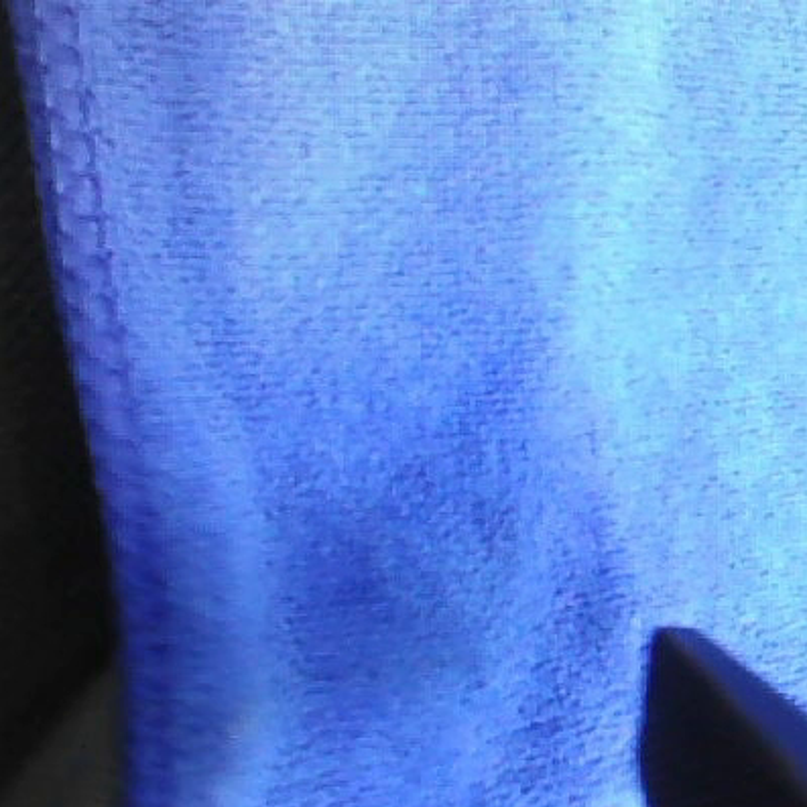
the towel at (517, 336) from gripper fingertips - 4.8 centimeters
